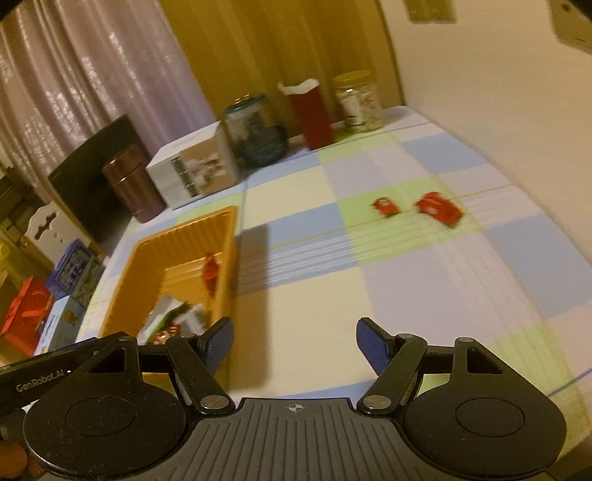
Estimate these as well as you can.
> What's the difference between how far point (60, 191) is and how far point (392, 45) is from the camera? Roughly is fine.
9 inches
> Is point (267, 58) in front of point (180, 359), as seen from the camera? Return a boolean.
false
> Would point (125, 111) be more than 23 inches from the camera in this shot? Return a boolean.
true
